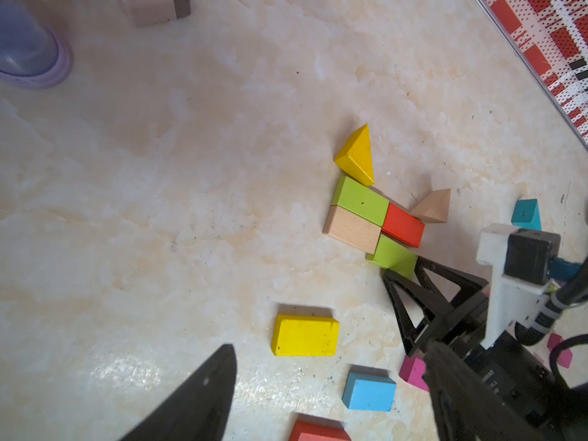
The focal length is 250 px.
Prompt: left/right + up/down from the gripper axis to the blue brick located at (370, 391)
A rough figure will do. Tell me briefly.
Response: Go 2in right and 7in down.

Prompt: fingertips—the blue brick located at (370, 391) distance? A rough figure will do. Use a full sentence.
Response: The gap from the gripper tips to the blue brick located at (370, 391) is around 8in.

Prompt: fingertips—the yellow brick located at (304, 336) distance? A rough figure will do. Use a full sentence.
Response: The gap from the gripper tips to the yellow brick located at (304, 336) is around 6in.

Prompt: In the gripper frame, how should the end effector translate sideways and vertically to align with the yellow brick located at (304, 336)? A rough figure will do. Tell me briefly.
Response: The gripper should go 1in left and 4in down.

